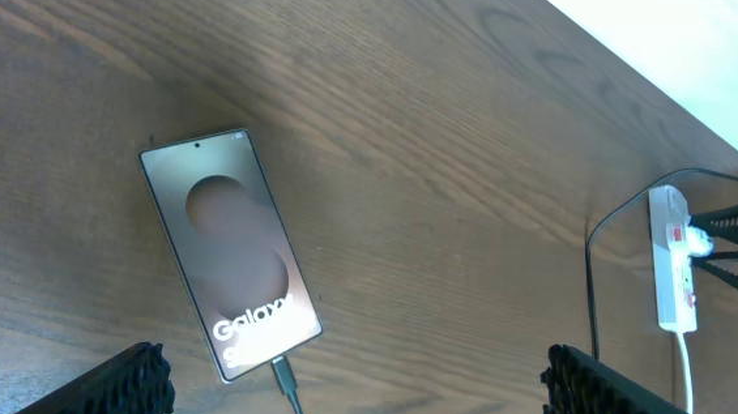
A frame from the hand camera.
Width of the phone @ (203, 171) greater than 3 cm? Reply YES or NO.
YES.
